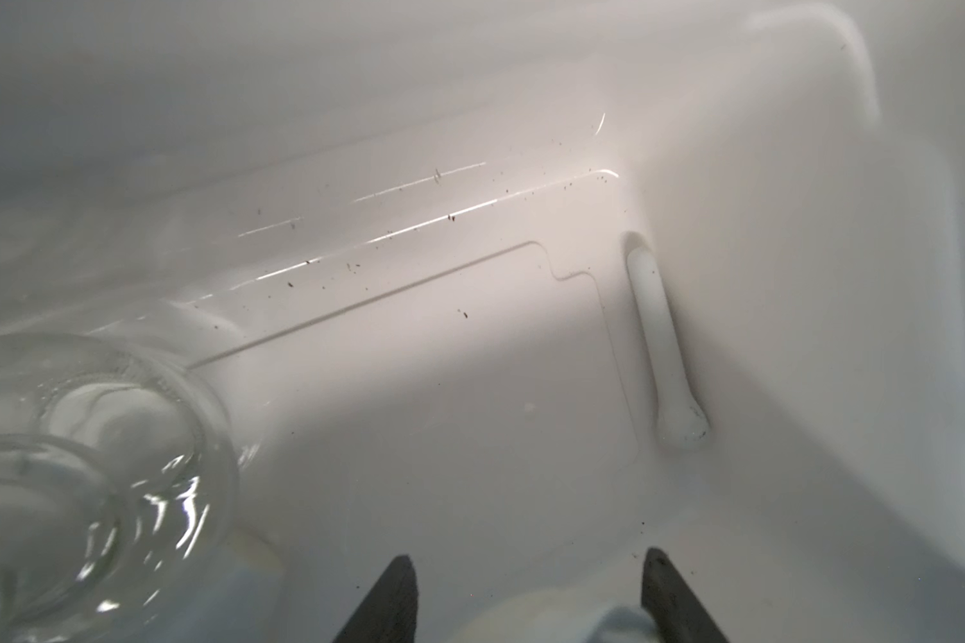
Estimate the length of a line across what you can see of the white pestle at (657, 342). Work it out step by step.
True span: about 10.3 cm
Edge pixels: (626, 238), (690, 449)
Apparent span = sqrt((690 - 626)^2 + (449 - 238)^2) = 220 px
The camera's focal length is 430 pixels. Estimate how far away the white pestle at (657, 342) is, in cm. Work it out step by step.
Distance = focal length * true span / apparent span = 430 * 10.3 / 220 = 20.1 cm
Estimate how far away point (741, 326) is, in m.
0.181
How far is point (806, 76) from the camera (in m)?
0.126
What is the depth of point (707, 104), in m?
0.155
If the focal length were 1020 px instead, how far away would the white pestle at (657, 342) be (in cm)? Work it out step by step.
Distance = focal length * true span / apparent span = 1020 * 10.3 / 220 = 47.8 cm
